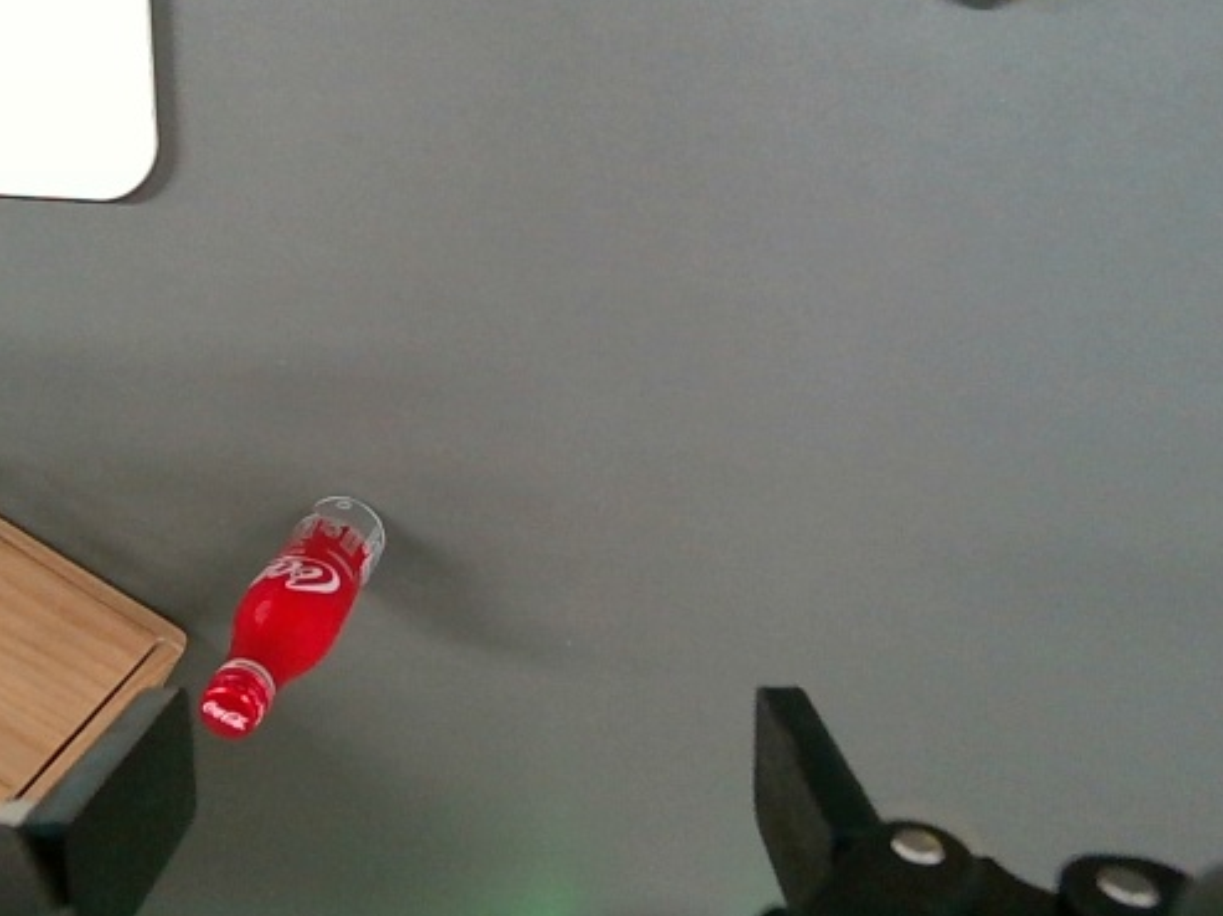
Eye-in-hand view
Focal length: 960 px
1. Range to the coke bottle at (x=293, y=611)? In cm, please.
About 47.0 cm.
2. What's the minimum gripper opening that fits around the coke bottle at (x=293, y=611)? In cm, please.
About 5.1 cm.
